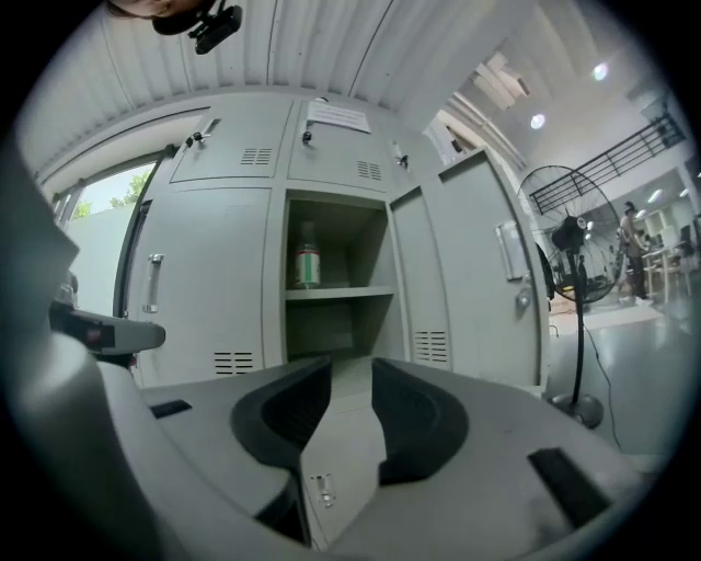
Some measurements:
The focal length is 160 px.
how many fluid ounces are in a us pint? there are 16 us fluid ounces in a us pint.
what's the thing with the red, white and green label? a bottle
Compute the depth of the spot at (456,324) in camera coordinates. 25.5 centimeters
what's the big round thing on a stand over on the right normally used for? it's used to blow air around and keep people cool.
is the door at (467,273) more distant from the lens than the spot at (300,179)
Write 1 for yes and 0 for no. 0
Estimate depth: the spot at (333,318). 69.4 centimeters
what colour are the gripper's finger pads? black
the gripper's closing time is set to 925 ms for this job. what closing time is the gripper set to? the gripper's closing time is set to 925 ms.
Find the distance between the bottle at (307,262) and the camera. 39.9 centimeters
